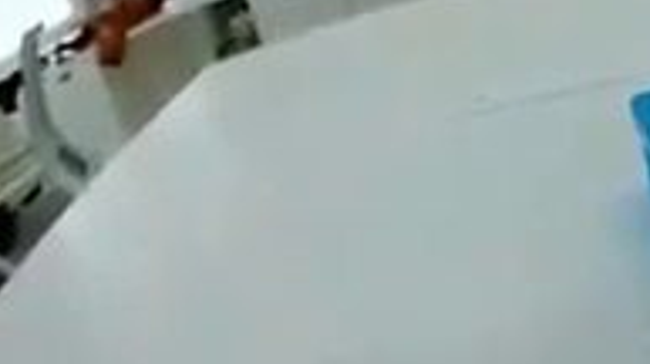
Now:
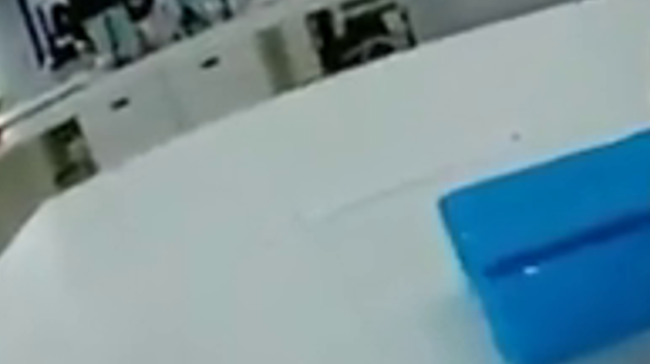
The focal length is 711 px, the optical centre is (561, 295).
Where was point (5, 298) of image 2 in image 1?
[153, 161]
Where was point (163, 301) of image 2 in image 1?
[324, 169]
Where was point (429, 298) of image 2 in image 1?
[604, 196]
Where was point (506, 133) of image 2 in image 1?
out of view
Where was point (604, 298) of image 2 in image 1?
out of view
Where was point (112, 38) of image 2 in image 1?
out of view
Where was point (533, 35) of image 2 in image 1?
out of view
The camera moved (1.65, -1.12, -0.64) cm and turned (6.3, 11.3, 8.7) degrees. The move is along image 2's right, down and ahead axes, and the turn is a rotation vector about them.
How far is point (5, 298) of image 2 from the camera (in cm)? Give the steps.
In image 1: (153, 161)
Lens distortion: too large to triangulate
Depth by eye: about 62.2 cm
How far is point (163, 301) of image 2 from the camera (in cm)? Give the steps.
In image 1: (324, 169)
Lens distortion: too large to triangulate
Depth by eye: about 49.8 cm
